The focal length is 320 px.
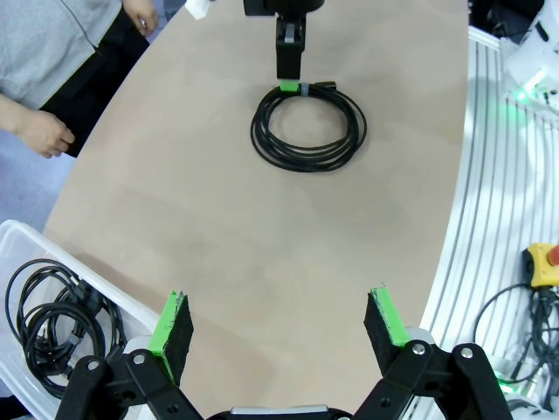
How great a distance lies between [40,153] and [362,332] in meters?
0.700

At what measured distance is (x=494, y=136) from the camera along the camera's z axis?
57.2 cm

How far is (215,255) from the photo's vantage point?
40.5 cm

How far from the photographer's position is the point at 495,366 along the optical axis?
0.437 metres

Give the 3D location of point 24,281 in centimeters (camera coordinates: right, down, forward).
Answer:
(-40.8, 10.4, 38.2)

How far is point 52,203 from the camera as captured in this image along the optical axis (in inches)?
57.91

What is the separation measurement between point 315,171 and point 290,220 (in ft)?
0.248

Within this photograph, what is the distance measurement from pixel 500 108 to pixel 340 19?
17.06 inches

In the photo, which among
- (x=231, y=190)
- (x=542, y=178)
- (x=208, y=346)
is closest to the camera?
(x=208, y=346)

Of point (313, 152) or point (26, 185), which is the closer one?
point (313, 152)

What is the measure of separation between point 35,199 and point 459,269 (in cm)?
204.9

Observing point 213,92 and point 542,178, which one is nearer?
point 213,92

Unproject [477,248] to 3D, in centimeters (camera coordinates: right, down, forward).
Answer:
(37.3, 6.0, 51.4)

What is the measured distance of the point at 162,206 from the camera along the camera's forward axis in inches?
17.02

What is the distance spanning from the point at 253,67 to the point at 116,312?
16.84 inches

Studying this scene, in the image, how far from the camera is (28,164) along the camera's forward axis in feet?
5.167

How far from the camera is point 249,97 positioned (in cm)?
47.0

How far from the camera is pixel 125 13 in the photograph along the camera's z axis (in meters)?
0.577

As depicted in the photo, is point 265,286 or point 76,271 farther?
point 265,286

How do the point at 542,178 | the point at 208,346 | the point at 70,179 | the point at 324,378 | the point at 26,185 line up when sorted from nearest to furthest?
the point at 324,378 → the point at 208,346 → the point at 70,179 → the point at 542,178 → the point at 26,185

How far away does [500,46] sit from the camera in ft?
2.091

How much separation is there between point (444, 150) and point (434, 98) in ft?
0.314

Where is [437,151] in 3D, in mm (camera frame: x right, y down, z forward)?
(231, -94, 418)
